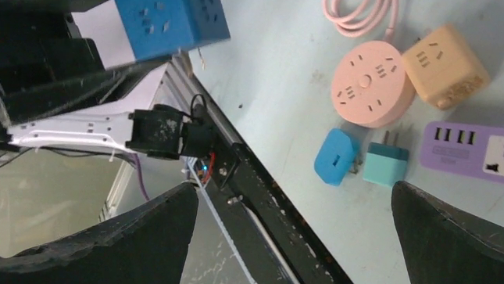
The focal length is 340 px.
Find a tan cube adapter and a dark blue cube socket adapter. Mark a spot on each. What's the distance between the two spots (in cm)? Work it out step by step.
Tan cube adapter: at (444, 68), depth ~ 30.7 cm
Dark blue cube socket adapter: at (341, 146), depth ~ 41.3 cm
Gap across the image ~ 10.7 cm
Depth gap = 41.3 - 30.7 = 10.6 cm
Distance = sqrt(gap across the image**2 + depth gap**2) = sqrt(10.7**2 + 10.6**2) = 15.1 cm
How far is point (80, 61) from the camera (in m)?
0.291
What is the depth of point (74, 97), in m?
0.255
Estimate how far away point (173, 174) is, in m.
0.749
